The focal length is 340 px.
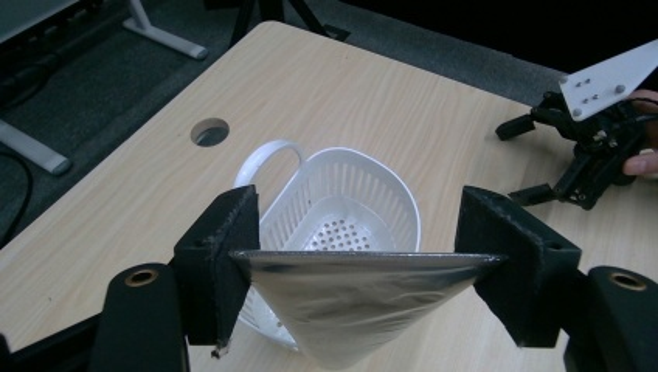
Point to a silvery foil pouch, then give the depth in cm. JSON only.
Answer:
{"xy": [349, 306], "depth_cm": 8.3}

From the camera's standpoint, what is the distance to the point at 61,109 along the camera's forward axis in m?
1.33

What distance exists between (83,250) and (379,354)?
1.031ft

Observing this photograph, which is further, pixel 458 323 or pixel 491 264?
pixel 458 323

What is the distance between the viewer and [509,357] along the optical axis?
29.5 cm

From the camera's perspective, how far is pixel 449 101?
18.34 inches

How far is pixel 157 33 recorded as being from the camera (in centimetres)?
152.6

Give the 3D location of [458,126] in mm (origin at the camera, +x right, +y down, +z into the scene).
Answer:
(170, -79, 442)

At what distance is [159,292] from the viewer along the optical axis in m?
0.06

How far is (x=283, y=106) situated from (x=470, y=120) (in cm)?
25.2

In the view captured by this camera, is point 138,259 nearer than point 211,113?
Yes

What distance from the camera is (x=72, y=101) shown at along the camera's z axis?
1.36 meters

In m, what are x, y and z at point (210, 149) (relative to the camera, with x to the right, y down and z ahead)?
(-0.148, -0.046, 0.418)

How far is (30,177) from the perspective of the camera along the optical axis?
45.83 inches

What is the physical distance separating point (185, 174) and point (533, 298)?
393 mm

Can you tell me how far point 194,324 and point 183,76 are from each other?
156.8 centimetres

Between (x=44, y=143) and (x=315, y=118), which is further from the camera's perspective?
(x=44, y=143)

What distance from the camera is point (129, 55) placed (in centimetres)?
150.7
